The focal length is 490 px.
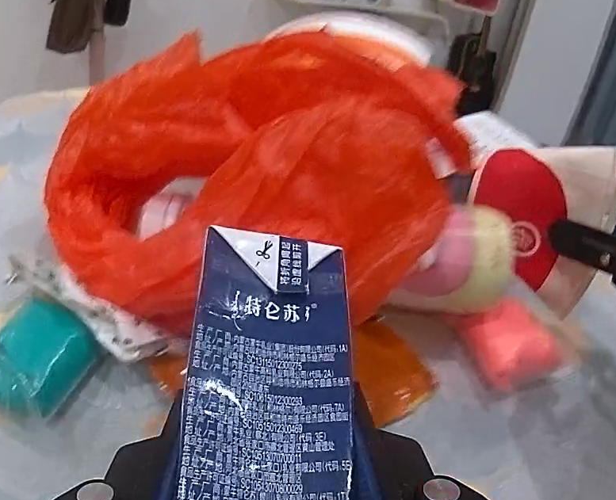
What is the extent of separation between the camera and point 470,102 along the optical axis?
262.4 cm

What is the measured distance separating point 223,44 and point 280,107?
1.80 metres

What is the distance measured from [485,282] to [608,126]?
9.997 feet

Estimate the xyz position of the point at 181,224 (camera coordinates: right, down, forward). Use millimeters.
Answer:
(-48, -10, 183)

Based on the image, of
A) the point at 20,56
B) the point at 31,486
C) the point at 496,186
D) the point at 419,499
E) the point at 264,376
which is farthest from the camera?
the point at 20,56

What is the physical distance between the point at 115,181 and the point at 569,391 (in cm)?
25.7

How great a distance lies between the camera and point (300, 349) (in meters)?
0.11

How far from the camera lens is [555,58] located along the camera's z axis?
2315mm

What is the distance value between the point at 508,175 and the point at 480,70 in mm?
2666

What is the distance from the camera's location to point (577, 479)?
18.7cm

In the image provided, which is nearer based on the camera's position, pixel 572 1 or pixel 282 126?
pixel 282 126

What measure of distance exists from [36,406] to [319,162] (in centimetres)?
13.9

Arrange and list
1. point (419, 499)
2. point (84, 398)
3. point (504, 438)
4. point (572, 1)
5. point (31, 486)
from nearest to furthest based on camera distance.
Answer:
point (419, 499) < point (31, 486) < point (84, 398) < point (504, 438) < point (572, 1)

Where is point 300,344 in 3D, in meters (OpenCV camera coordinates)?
(-0.002, 0.021, 0.108)

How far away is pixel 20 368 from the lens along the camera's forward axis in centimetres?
15.5

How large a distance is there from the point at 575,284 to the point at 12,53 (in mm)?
1760

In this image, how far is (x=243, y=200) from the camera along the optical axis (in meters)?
0.17

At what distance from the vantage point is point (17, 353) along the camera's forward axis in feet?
0.52

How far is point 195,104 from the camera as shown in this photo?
197 mm

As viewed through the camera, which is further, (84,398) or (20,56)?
(20,56)

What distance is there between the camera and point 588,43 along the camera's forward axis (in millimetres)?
2189

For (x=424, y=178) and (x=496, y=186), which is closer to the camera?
(x=424, y=178)

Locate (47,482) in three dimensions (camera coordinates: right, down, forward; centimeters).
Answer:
(-9.4, 8.4, 14.4)
